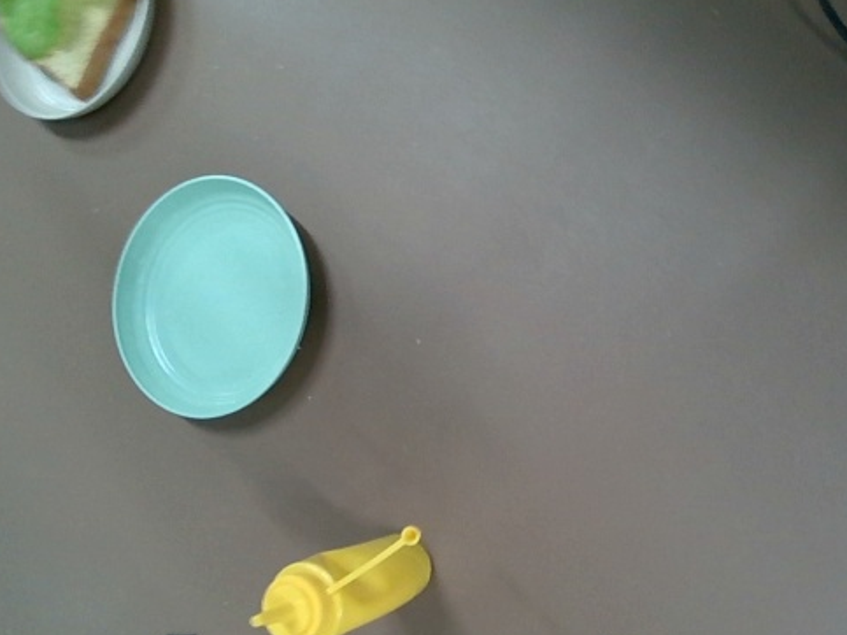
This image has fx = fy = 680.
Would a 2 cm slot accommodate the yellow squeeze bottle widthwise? no
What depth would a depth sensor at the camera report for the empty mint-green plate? roughly 57.3 cm
